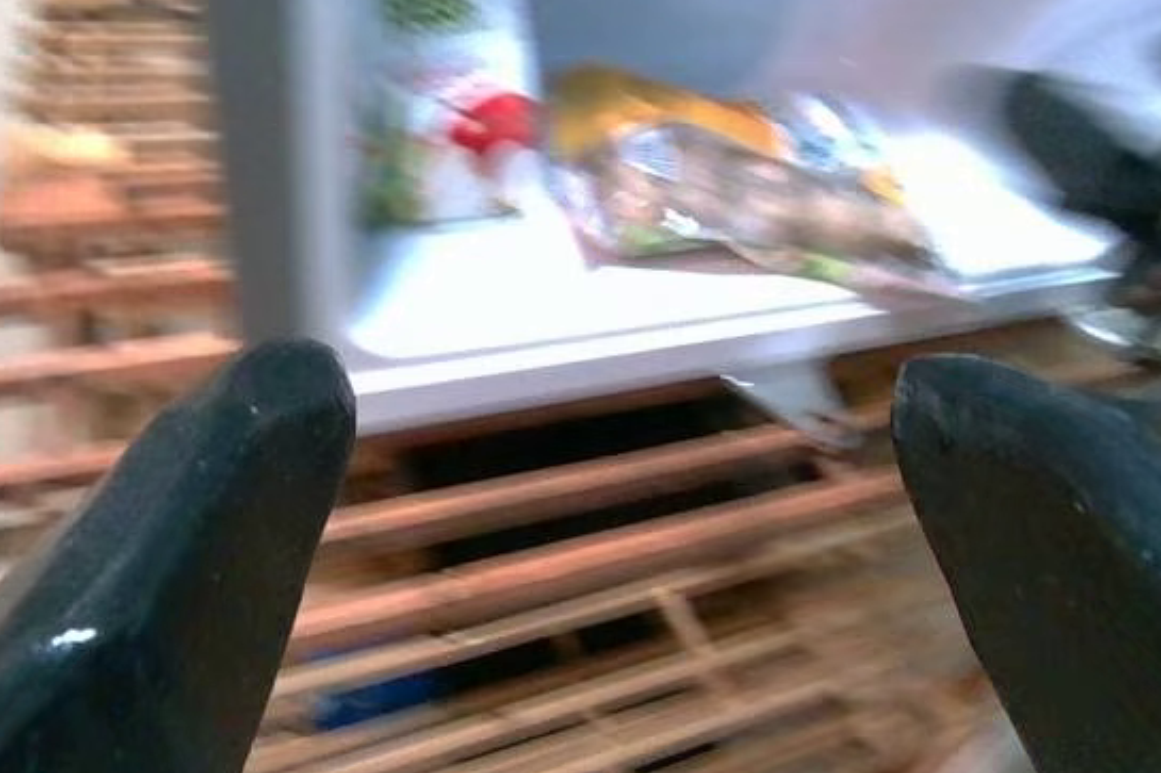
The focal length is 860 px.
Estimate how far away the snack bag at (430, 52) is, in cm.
31.7
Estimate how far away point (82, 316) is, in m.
0.34
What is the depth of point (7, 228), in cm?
36.4
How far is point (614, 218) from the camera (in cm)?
33.2
